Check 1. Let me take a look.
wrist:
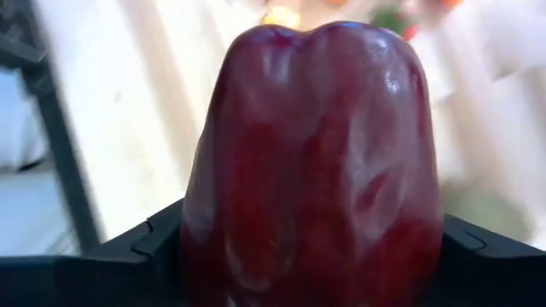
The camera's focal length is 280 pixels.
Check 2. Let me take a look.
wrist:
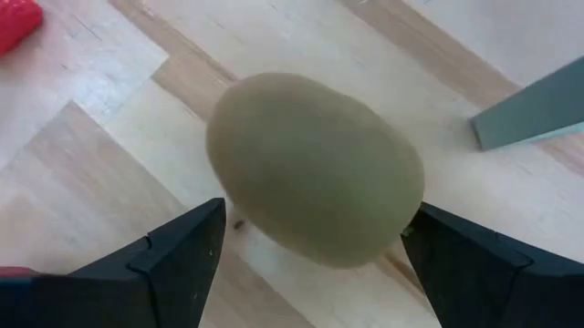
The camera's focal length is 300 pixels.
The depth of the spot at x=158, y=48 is 134 mm.
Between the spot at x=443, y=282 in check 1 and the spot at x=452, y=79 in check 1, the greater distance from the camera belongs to the spot at x=452, y=79 in check 1.
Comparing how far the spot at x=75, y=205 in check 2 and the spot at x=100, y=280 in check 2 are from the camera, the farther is the spot at x=75, y=205 in check 2.
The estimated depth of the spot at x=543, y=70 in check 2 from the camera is 125 mm.
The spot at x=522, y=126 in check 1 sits 243 mm from the camera.
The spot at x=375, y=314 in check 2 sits 115 mm from the camera.
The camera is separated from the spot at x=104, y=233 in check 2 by 123 mm.
